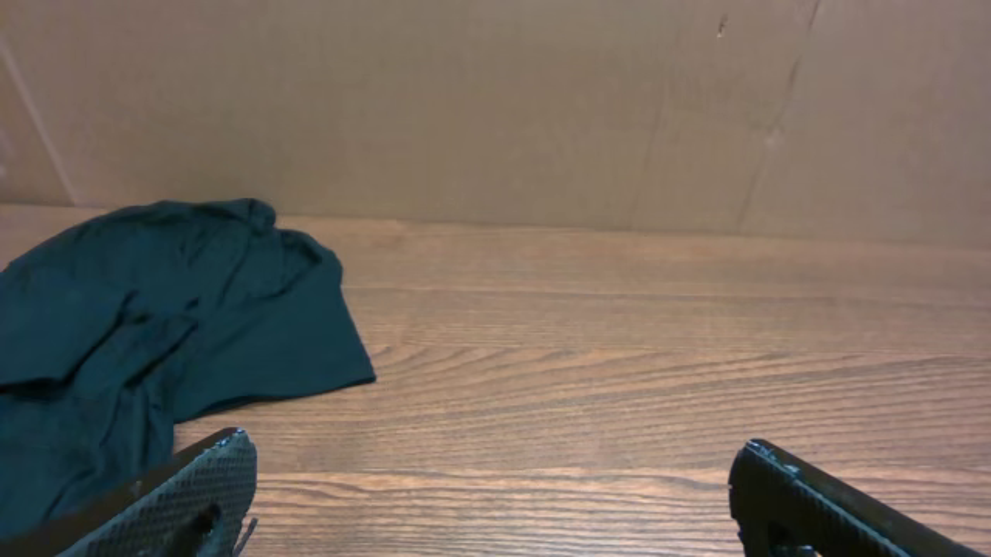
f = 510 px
Q: Tell me the along-axis distance from the gripper's tips to the black cloth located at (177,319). Measure in centimeters. A rough figure will do.
A: 25
Q: Where is the black cloth left-right relative to the gripper fingers, and how far? Measure in centimeters. A rough figure will do. Count right as positive.
A: -24
